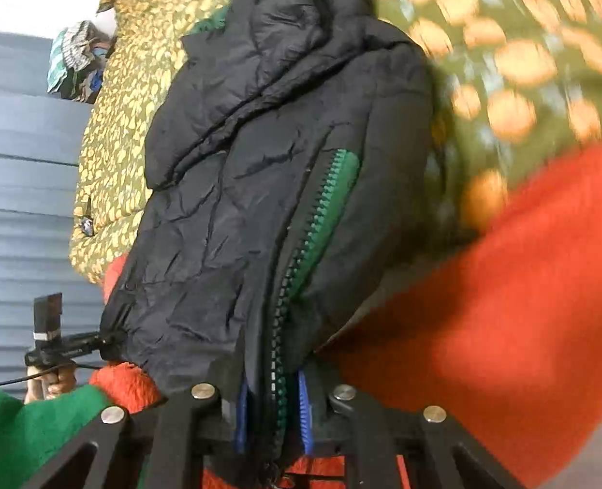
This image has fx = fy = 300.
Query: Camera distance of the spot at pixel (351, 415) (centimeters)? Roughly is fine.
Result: 7 centimeters
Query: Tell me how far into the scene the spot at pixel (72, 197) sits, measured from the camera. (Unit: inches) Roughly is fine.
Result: 67 inches
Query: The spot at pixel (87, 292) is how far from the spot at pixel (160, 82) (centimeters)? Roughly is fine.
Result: 183 centimeters
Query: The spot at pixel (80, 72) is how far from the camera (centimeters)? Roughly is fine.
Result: 150 centimeters
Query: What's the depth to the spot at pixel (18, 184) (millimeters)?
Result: 1353 millimeters
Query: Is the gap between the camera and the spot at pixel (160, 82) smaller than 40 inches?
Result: yes
